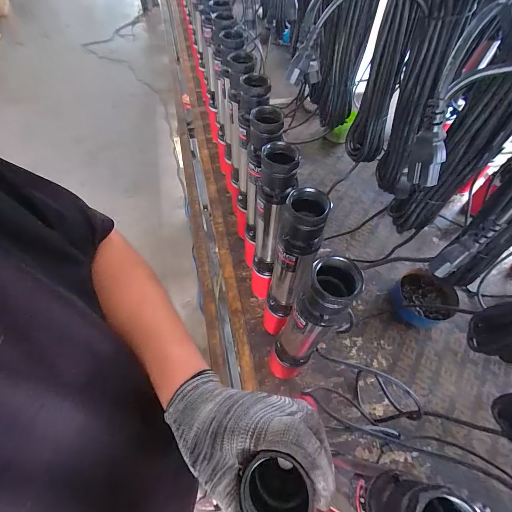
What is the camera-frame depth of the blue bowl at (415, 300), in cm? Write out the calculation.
Edges: (388, 299), (459, 299)
Physical size parallel to the image plane ≈ 18.3 cm
Apparent size = 459 - 388 = 71 px
Focal length ≈ 280 px
Distance from the camera = focal length * physical size / apparent size = 280 * 18.3 / 71 = 72.2 cm
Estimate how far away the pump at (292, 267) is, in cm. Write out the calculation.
Edges: (314, 188), (271, 335)
Physical size parallel to the image plane ≈ 27.7 cm
Apparent size = sqrt((314 - 271)^2 + (335 - 188)^2) = 153 px
Distance from the camera = focal length * physical size / apparent size = 280 * 27.7 / 153 = 50.7 cm
